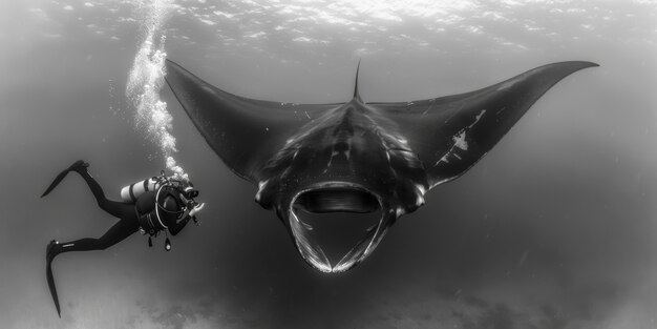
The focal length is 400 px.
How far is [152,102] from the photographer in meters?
43.6

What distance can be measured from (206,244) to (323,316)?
47.1 ft

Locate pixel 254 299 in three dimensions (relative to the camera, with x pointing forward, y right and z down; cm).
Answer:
(1903, -356, 647)

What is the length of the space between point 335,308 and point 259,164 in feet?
49.5

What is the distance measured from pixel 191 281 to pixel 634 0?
97.3ft

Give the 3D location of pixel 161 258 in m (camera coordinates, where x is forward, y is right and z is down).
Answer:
(29.59, -12.53, 6.99)

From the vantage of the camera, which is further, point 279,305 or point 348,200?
point 279,305

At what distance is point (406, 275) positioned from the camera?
21.5 metres

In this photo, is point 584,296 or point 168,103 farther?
point 168,103

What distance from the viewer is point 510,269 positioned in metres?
25.5

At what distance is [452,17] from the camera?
25.1 meters

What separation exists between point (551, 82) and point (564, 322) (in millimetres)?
18025

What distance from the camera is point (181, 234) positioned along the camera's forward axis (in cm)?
2758

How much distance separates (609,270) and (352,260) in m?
30.5

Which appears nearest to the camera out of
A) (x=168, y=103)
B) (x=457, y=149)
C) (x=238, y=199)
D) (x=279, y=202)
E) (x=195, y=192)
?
(x=279, y=202)

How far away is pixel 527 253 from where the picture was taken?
88.6 ft

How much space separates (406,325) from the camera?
16.9 meters

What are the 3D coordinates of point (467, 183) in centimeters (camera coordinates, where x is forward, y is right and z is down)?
(3997, 1406, 191)

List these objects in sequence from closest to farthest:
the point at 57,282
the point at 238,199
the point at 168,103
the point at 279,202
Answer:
1. the point at 279,202
2. the point at 57,282
3. the point at 238,199
4. the point at 168,103

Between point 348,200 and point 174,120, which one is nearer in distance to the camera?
point 348,200

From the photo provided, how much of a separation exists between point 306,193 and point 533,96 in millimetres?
2694

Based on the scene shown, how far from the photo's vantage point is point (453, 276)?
22219 millimetres

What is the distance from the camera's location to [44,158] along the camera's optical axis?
75.8 meters
